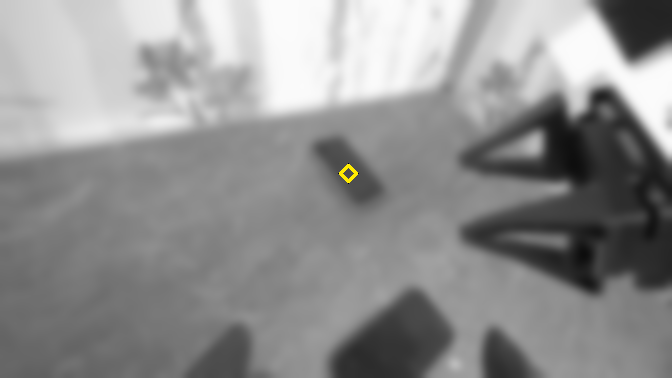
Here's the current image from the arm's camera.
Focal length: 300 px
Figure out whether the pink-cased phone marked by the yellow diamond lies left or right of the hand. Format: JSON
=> {"value": "left"}
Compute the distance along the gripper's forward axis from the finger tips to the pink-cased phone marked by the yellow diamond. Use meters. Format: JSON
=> {"value_m": 0.388}
